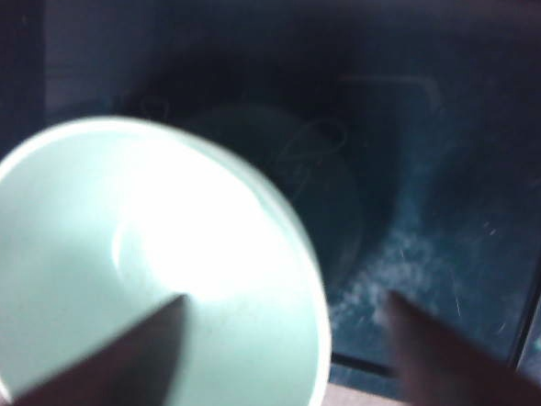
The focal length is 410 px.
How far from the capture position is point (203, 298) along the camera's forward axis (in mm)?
178

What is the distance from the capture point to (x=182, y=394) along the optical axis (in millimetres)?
163

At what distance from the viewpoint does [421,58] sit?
0.458 feet

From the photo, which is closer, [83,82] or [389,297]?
[389,297]

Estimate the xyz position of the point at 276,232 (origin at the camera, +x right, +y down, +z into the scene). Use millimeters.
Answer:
(2, 12, 160)

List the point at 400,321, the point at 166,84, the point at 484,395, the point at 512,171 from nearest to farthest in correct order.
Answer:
the point at 484,395 → the point at 400,321 → the point at 512,171 → the point at 166,84

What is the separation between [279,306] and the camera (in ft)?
0.533

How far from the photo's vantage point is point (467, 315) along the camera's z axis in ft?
0.509

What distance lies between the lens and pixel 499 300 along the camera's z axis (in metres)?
0.151

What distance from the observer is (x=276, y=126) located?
0.517 ft

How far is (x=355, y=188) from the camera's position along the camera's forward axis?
156mm

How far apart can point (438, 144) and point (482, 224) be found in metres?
0.033

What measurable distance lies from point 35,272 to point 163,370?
0.257 ft

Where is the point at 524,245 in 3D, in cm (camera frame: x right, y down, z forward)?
(9.0, 1.5, 14.5)

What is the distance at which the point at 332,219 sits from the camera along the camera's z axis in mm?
160

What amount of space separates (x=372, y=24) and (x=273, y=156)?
0.190 ft

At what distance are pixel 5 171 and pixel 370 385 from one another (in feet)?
0.512

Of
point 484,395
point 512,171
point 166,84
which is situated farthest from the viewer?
point 166,84

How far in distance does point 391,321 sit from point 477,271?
0.205 feet

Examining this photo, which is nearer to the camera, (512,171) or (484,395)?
(484,395)

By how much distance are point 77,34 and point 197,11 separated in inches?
2.05

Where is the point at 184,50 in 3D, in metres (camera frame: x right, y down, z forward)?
(-0.033, -0.058, 0.160)

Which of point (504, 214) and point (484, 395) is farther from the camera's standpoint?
point (504, 214)
